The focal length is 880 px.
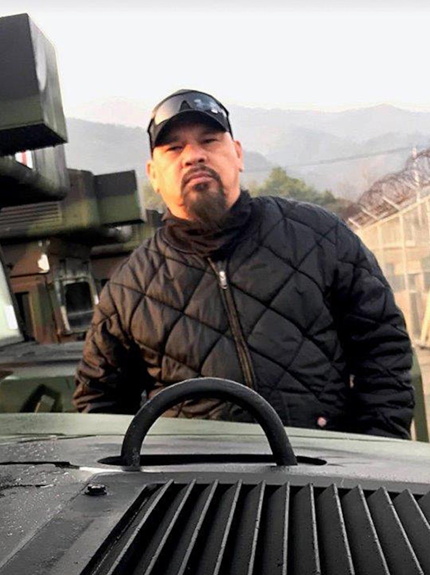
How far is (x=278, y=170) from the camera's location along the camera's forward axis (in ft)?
152

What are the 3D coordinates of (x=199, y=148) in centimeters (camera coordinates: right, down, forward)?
(-4, -38, 238)

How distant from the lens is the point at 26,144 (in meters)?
5.44

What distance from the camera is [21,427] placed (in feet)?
5.73

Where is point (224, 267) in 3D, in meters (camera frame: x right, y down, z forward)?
(0.03, -0.05, 2.38)

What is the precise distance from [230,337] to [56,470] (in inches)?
43.6

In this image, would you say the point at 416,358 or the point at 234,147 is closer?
the point at 234,147

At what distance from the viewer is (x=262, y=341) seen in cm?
231

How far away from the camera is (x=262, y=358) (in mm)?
2292

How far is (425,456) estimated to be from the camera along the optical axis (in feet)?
4.73

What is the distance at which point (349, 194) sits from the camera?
2559 inches

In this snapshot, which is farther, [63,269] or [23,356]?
[63,269]

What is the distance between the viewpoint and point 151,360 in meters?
2.42

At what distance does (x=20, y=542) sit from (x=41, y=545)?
3 cm

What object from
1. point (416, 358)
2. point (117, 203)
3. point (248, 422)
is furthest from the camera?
point (117, 203)

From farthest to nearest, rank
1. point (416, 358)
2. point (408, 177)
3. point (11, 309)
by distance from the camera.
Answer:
point (408, 177) > point (11, 309) > point (416, 358)

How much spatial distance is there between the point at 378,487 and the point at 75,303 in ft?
29.2

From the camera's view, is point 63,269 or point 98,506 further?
point 63,269

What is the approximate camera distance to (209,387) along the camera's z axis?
126 centimetres

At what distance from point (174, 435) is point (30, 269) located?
757 centimetres

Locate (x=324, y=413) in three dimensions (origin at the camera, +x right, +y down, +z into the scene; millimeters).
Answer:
(287, 329, 2295)

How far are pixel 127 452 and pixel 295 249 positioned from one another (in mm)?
1224

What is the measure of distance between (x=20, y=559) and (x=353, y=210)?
1015 inches
